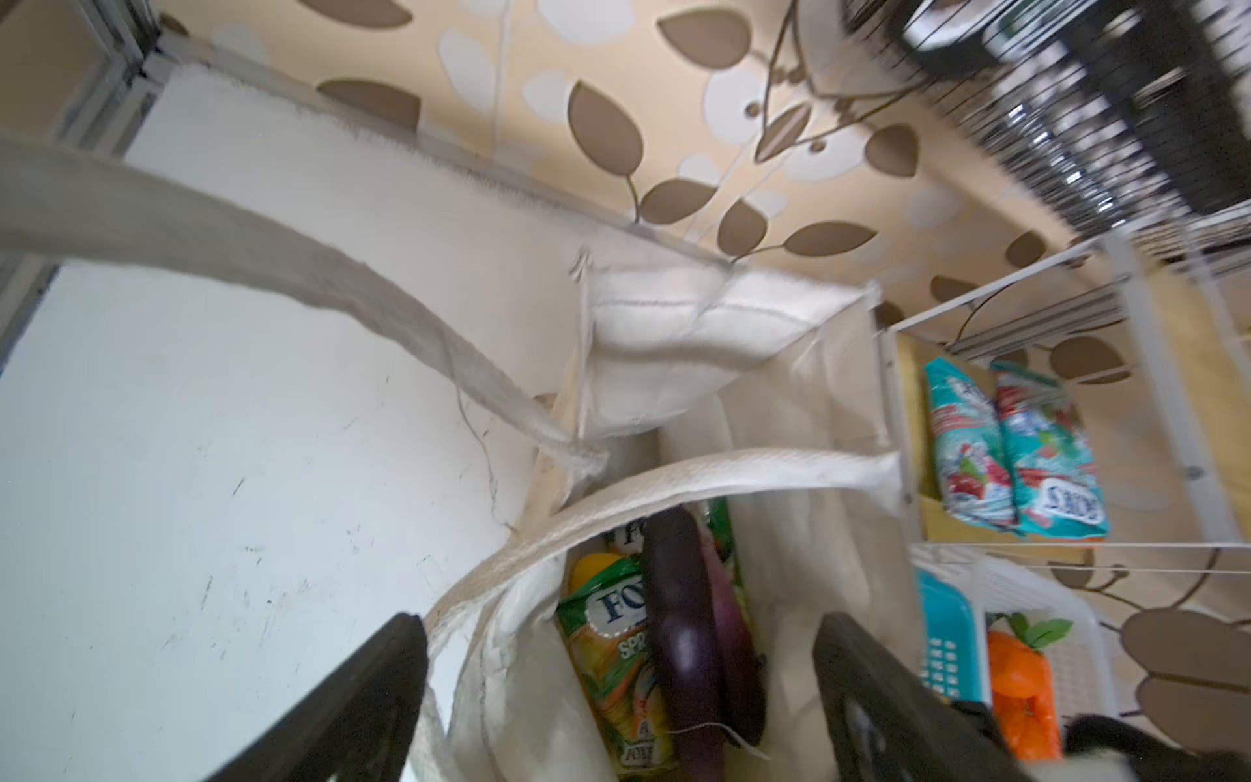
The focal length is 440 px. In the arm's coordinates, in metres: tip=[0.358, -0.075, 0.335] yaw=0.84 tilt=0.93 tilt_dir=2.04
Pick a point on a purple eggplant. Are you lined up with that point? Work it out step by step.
Purple eggplant: pixel (684, 644)
Going straight down, the gripper lands at: (449, 594)
Gap right in the picture ≈ 0.142 m
Gap up in the picture ≈ -0.028 m
Picture right, in the arm's axes = (cos(yaw), sin(yaw)) = (cos(0.84), sin(0.84)) = (0.667, 0.745)
Picture up, in the arm's axes = (-sin(yaw), cos(yaw)) = (-0.745, 0.667)
Move = gap right × picture right + gap up × picture up = 0.142 × (0.667, 0.745) + (-0.028) × (-0.745, 0.667) = (0.116, 0.087) m
Target = tip + move = (0.358, -0.075) + (0.116, 0.087) = (0.474, 0.012) m
Length of the move = √(0.116² + 0.087²) = 0.145 m
Lined up (within 0.02 m)? 0.145 ≥ 0.02, so no
